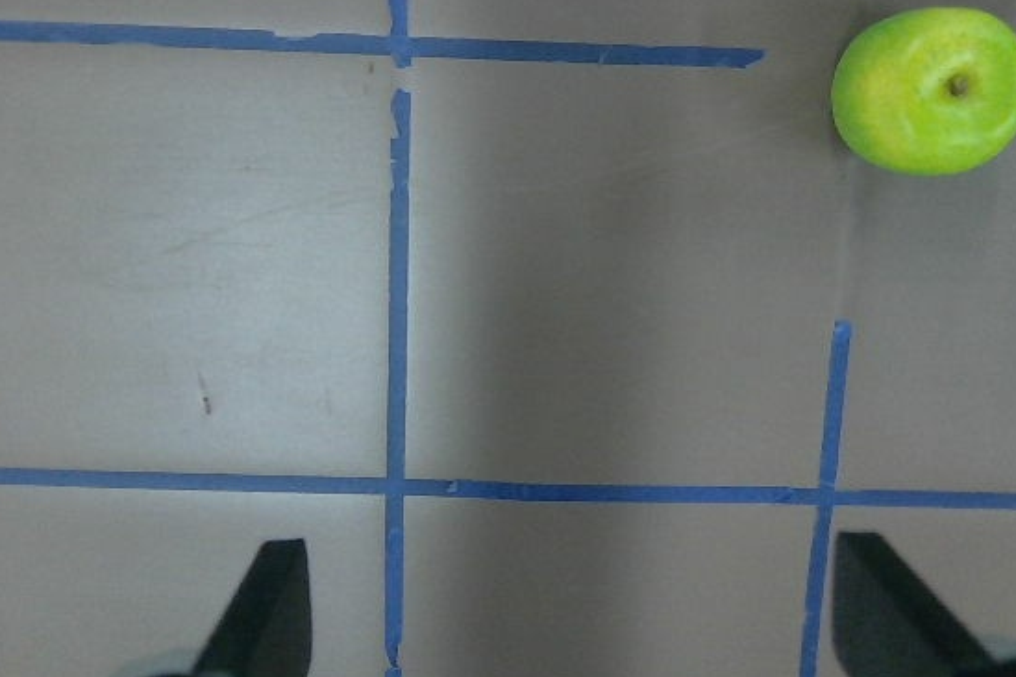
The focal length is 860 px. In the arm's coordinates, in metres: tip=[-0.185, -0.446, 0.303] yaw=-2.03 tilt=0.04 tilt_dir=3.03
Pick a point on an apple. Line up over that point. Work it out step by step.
Apple: at (933, 91)
Going straight down, the gripper lands at: (514, 272)
Error right in the image: about 0.186 m
Error up in the image: about 0.092 m
Image right, in the arm's axes = (cos(yaw), sin(yaw)) = (cos(-2.03), sin(-2.03)) = (-0.443, -0.896)
Image up, in the arm's axes = (-sin(yaw), cos(yaw)) = (0.896, -0.443)
Move = error right * image right + error up * image up = 0.186 * (-0.443, -0.896) + 0.092 * (0.896, -0.443) = (0.000, -0.207) m
New position = tip + move = (-0.185, -0.446) + (0.000, -0.207) = (-0.185, -0.653) m
Length of the move = sqrt(0.000^2 + (-0.207)^2) = 0.207 m
Lined up before the move (within 0.02 m)? 0.207 >= 0.02, so no
